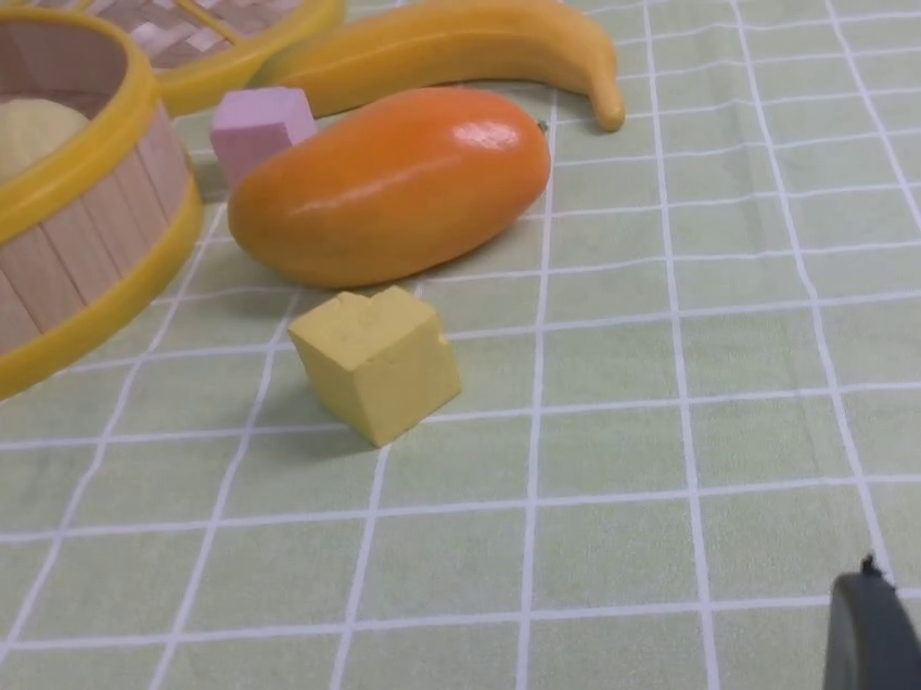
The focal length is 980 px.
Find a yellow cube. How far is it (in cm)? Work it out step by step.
Location: (374, 350)
Edge pixels: (341, 293), (416, 423)
Size in pixels = sqrt((416 - 341)^2 + (423 - 293)^2) = 150 px
True size ≈ 5.0 cm
Depth = focal length * true size / size in pixels = 980 * 5.0 / 150 = 32.7 cm
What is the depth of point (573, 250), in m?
0.390
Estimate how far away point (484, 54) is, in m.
0.487
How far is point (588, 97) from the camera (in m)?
0.479
